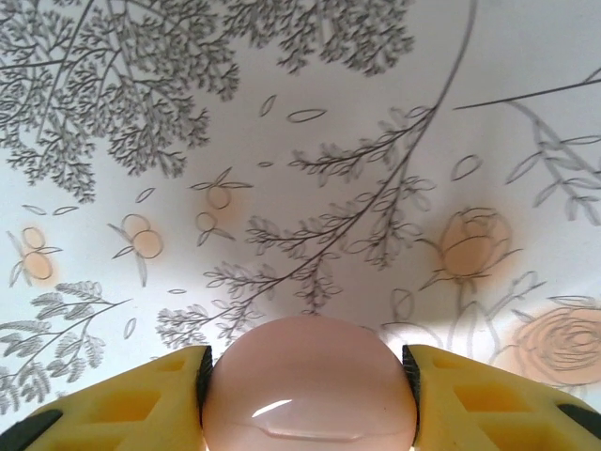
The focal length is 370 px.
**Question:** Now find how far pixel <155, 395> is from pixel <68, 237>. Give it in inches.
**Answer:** Around 3.0 in

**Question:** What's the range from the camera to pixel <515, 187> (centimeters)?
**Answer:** Around 8.3 cm

